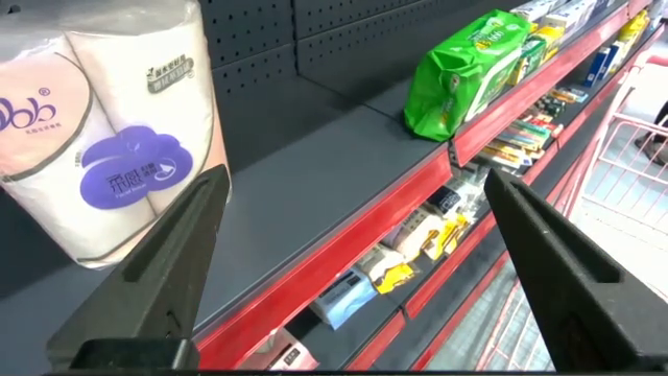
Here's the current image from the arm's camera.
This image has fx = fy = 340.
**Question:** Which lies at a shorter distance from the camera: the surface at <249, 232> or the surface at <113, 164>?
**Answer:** The surface at <113, 164> is closer.

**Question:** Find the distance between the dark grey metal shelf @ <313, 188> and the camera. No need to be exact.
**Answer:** I'd estimate 374 millimetres.

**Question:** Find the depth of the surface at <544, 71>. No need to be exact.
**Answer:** Roughly 584 millimetres from the viewpoint.

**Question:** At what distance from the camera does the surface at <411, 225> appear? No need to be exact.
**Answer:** 785 millimetres, roughly.

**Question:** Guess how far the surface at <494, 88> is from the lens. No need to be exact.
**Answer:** Depth: 429 millimetres.

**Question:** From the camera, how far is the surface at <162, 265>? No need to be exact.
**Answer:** I'd estimate 86 millimetres.

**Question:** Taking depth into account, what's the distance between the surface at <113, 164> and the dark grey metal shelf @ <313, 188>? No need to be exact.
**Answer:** They're about 186 millimetres apart.

